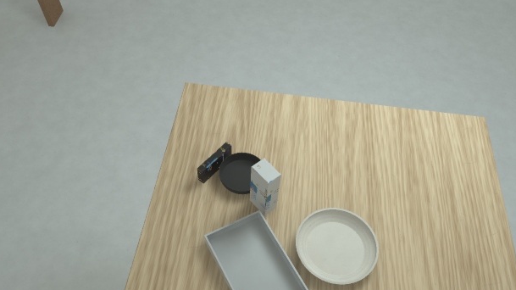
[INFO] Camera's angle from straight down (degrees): 38 degrees
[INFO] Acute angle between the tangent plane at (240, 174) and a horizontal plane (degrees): 0 degrees
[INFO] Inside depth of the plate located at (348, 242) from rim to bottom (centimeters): 1.9 cm
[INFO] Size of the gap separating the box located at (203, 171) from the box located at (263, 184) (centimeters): 11.2 cm
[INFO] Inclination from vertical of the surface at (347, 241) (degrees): 90 degrees
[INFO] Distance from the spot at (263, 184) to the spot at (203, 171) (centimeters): 17.1 cm
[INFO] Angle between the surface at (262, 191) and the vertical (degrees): 0 degrees
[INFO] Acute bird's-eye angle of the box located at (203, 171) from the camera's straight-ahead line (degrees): 36 degrees
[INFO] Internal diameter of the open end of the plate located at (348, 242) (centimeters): 17.0 cm
